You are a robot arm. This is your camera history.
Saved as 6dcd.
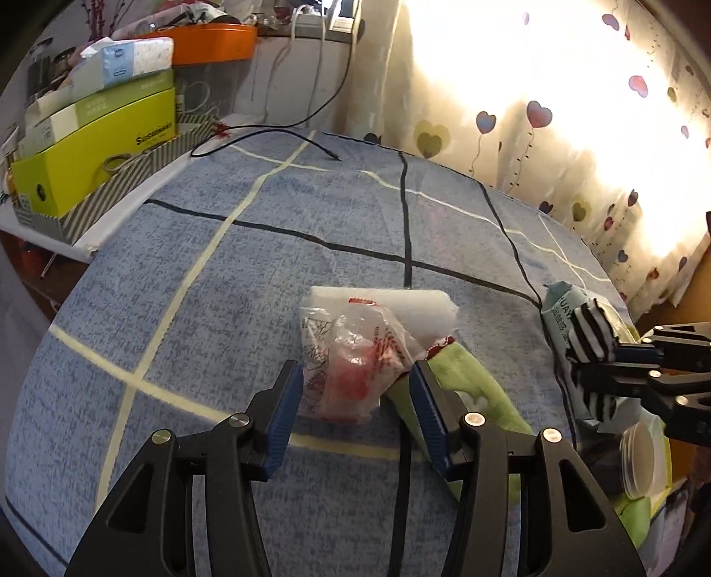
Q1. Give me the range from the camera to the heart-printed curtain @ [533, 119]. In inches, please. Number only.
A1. 16.1

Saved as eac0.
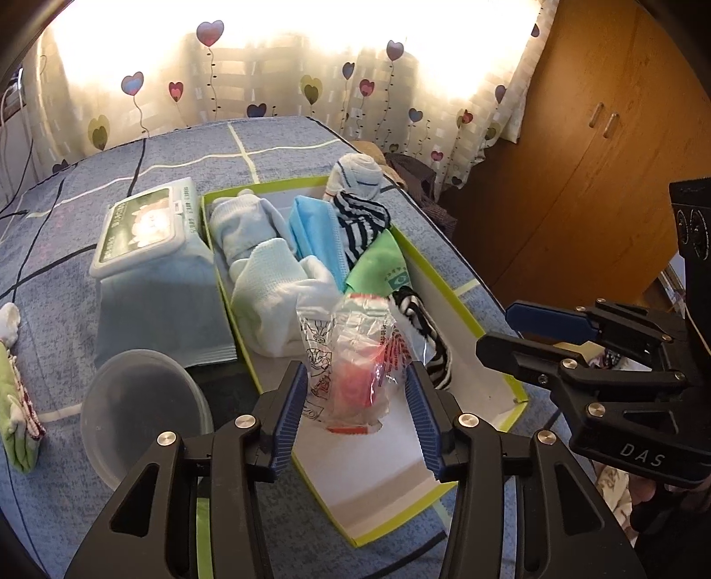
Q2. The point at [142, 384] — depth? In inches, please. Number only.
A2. 3.6

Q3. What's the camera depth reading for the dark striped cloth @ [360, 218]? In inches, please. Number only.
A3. 8.5

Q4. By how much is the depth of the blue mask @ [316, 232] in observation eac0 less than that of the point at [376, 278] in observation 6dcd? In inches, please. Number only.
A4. 1.1

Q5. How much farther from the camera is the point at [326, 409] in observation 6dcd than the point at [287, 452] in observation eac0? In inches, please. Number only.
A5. 1.9

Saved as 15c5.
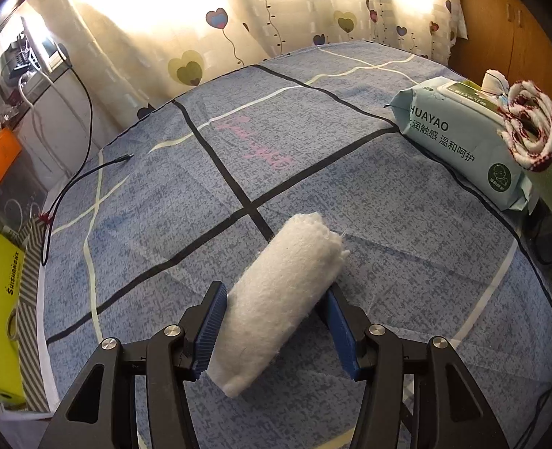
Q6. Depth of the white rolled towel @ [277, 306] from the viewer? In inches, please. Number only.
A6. 4.0

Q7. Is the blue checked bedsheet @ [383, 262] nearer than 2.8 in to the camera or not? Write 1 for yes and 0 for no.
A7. 0

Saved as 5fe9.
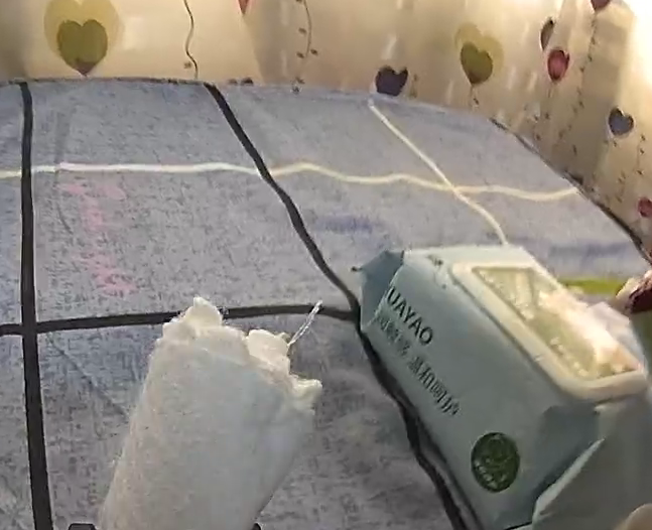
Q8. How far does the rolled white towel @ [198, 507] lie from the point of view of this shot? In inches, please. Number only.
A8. 3.8

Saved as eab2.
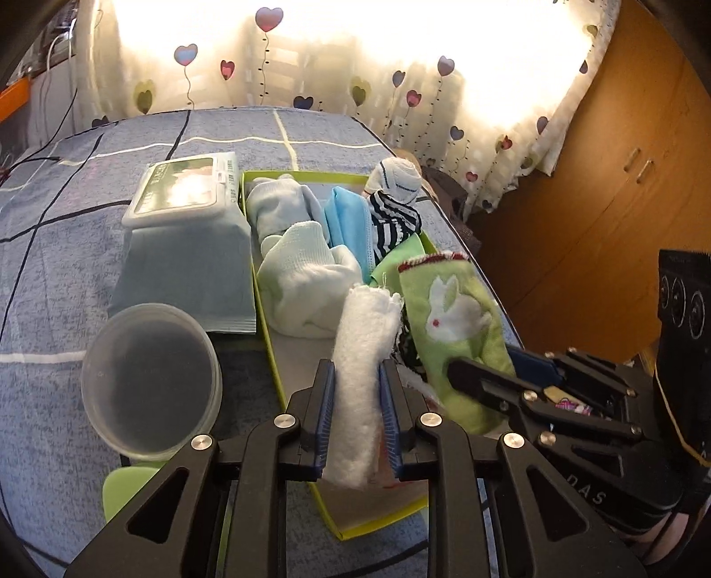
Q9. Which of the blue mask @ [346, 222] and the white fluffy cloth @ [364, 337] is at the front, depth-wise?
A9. white fluffy cloth

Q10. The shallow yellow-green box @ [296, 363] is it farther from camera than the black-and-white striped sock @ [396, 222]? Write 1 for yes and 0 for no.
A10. 0

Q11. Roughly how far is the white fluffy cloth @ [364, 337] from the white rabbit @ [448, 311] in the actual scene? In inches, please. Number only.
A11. 2.0

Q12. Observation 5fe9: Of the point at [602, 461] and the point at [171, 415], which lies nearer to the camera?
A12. point at [171, 415]

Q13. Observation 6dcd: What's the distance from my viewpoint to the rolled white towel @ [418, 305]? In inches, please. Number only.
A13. 6.9

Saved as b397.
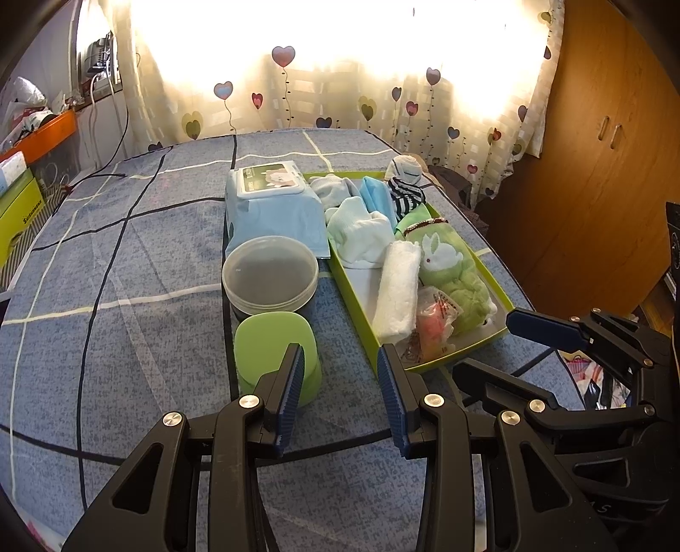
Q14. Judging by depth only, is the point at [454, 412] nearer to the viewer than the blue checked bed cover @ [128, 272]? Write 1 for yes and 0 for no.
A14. 1

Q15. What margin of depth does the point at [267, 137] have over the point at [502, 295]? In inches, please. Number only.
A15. 10.8

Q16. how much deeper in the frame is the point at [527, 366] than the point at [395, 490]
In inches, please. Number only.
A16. 2.8

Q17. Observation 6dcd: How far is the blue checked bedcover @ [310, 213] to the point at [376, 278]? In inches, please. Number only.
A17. 3.7

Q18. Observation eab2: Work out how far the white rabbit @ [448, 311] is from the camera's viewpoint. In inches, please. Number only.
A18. 5.7

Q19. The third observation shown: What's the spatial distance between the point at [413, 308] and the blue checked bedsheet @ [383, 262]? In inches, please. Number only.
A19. 1.4

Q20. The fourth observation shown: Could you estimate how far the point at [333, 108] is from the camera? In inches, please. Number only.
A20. 22.4

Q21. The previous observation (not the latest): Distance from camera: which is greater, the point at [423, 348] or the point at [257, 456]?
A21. point at [423, 348]

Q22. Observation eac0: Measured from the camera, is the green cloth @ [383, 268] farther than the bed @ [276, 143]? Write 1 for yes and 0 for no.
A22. 0

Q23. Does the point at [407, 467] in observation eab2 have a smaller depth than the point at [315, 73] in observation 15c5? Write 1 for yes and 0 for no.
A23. 1

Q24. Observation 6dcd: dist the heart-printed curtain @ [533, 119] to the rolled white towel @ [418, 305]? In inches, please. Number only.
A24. 23.1

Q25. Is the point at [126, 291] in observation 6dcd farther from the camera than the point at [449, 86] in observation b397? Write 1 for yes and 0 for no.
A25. 0

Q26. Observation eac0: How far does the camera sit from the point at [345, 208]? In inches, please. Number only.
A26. 8.2

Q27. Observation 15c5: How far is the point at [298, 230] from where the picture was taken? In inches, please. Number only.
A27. 4.7

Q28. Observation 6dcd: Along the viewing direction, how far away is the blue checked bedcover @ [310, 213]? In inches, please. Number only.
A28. 9.8

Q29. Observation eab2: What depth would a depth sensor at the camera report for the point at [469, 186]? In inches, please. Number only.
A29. 32.7

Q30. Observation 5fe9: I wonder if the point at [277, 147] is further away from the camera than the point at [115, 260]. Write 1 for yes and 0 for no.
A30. 1

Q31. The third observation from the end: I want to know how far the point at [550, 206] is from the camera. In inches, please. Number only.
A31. 21.3

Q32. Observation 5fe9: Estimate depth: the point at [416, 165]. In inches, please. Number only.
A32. 20.5

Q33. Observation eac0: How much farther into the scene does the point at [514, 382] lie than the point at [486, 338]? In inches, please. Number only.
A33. 1.9

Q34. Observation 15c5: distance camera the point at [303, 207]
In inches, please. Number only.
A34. 6.1

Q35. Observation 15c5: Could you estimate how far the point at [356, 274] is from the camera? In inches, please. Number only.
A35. 4.9

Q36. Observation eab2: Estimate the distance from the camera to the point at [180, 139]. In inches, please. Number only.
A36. 11.5

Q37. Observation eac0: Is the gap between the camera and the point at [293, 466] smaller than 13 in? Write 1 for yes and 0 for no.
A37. 1

